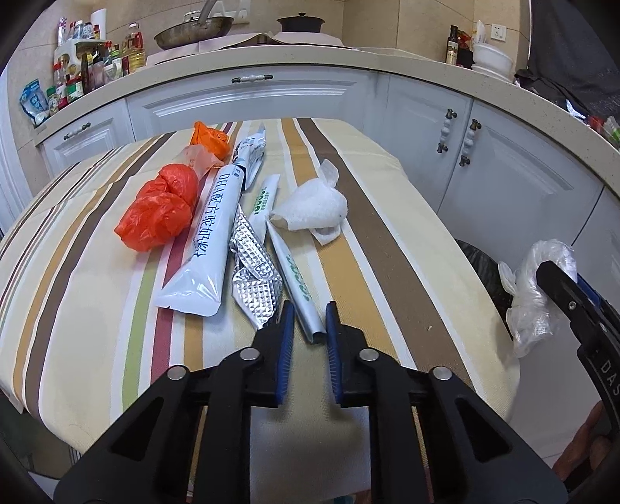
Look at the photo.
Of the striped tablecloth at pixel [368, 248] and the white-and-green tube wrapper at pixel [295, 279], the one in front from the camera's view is the white-and-green tube wrapper.
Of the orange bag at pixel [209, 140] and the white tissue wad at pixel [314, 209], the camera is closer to the white tissue wad.
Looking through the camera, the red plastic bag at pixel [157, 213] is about 0.132 metres away.
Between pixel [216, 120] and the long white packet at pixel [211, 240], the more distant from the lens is pixel [216, 120].
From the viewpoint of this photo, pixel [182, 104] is 0.527 metres away.
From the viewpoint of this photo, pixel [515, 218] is 0.352 metres away.
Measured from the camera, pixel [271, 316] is 0.117 metres away.
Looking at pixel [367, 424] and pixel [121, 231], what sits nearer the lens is pixel [367, 424].
